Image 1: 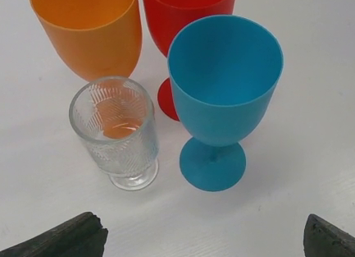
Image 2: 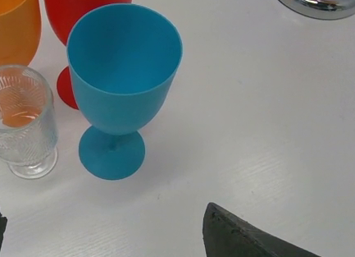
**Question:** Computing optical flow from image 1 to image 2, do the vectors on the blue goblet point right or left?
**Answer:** Left.

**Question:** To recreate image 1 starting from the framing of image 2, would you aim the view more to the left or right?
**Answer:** Left.

